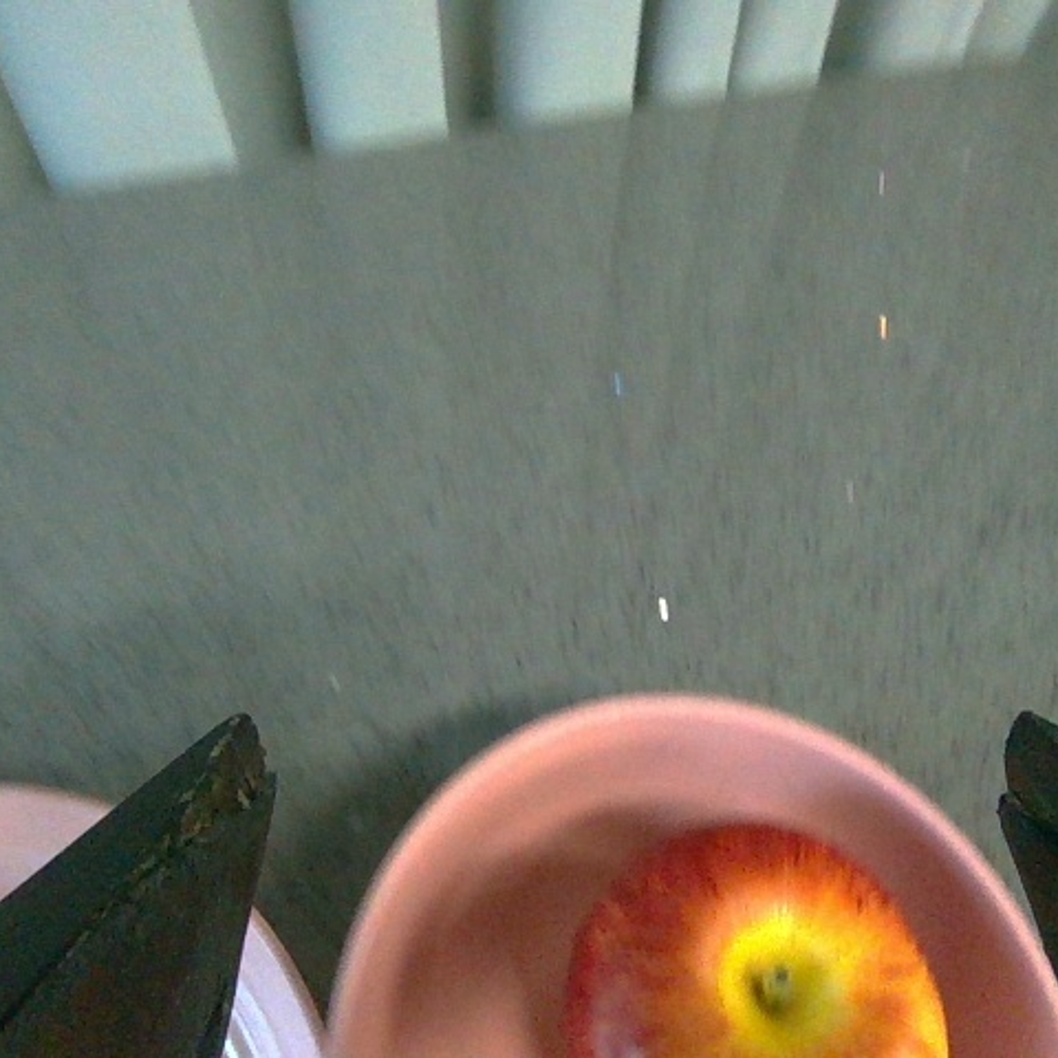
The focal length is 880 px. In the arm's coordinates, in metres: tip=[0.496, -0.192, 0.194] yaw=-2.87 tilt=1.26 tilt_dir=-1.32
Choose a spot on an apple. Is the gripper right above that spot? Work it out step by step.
Apple: at (743, 942)
Going straight down, the gripper lands at: (554, 966)
Gap right in the image ~ 0.032 m
Gap up in the image ~ -0.001 m
Image right, in the arm's axes = (cos(yaw), sin(yaw)) = (cos(-2.87), sin(-2.87)) = (-0.963, -0.268)
Image up, in the arm's axes = (-sin(yaw), cos(yaw)) = (0.268, -0.963)
Move = gap right * image right + gap up * image up = 0.032 * (-0.963, -0.268) + (-0.001) * (0.268, -0.963) = (-0.031, -0.008) m
Goal = tip + move = (0.496, -0.192) + (-0.031, -0.008) = (0.465, -0.200) m
Distance to move = sqrt((-0.031)**2 + (-0.008)**2) = 0.032 m
Lined up (within 0.02 m)? 0.032 >= 0.02, so no
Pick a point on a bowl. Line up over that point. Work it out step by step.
Bowl: at (455, 964)
Going straight down, the gripper lands at: (554, 966)
Gap right in the image ~ -0.020 m
Gap up in the image ~ 0.009 m
Image right, in the arm's axes = (cos(yaw), sin(yaw)) = (cos(-2.87), sin(-2.87)) = (-0.963, -0.268)
Image up, in the arm's axes = (-sin(yaw), cos(yaw)) = (0.268, -0.963)
Move = gap right * image right + gap up * image up = -0.020 * (-0.963, -0.268) + 0.009 * (0.268, -0.963) = (0.022, -0.003) m
Goal = tip + move = (0.496, -0.192) + (0.022, -0.003) = (0.518, -0.195) m
Distance to move = sqrt(0.022**2 + (-0.003)**2) = 0.022 m
Lined up to begin with (within 0.02 m)? 0.022 >= 0.02, so no
